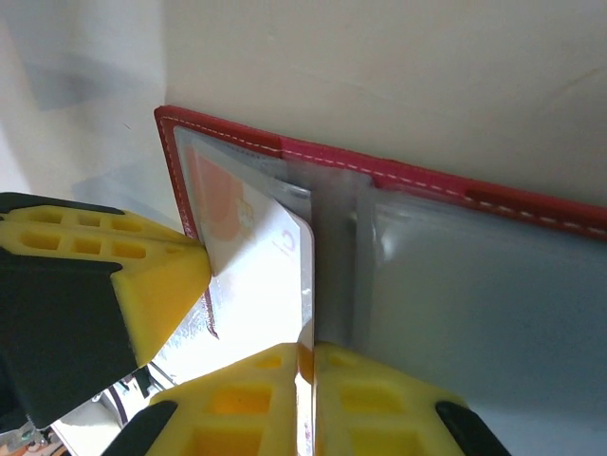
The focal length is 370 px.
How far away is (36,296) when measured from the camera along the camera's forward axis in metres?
0.096

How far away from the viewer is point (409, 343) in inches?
3.73

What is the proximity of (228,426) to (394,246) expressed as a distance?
5.0cm

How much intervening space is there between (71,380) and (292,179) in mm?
88

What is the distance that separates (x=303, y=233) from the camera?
93 mm

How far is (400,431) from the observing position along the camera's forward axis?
58mm

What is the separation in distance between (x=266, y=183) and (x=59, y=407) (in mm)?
91

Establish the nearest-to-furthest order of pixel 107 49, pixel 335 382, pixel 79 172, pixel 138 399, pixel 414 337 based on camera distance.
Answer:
1. pixel 335 382
2. pixel 414 337
3. pixel 107 49
4. pixel 79 172
5. pixel 138 399

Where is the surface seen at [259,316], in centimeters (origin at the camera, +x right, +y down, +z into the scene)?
(-1.5, 3.1, 13.1)

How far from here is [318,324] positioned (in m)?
0.116

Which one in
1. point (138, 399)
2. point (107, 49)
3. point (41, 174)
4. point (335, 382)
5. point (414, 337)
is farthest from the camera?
point (138, 399)

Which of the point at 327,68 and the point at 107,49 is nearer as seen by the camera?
the point at 327,68

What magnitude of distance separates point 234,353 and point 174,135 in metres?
0.097

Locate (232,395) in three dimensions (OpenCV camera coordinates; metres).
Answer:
(-0.013, 0.032, 0.071)

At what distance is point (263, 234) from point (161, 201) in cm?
6.6

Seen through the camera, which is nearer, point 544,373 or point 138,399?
point 544,373

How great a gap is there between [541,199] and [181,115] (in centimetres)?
9.9

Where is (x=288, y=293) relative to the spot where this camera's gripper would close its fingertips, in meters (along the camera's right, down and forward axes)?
(-0.005, -0.015, 0.015)

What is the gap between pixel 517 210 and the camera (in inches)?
2.54

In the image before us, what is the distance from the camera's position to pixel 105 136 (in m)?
0.159

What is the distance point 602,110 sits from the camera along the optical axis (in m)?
0.053

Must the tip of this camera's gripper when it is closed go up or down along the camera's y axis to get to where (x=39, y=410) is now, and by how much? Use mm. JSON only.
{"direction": "down", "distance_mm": 20}

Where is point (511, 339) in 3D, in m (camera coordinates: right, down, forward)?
(0.043, 0.023, 0.075)

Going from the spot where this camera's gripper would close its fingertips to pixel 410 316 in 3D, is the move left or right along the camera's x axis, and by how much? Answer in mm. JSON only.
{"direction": "right", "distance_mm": 25}

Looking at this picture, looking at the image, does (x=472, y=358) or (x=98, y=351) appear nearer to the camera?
(x=472, y=358)

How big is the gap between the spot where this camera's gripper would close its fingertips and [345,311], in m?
0.019

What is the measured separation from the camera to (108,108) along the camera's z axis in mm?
146
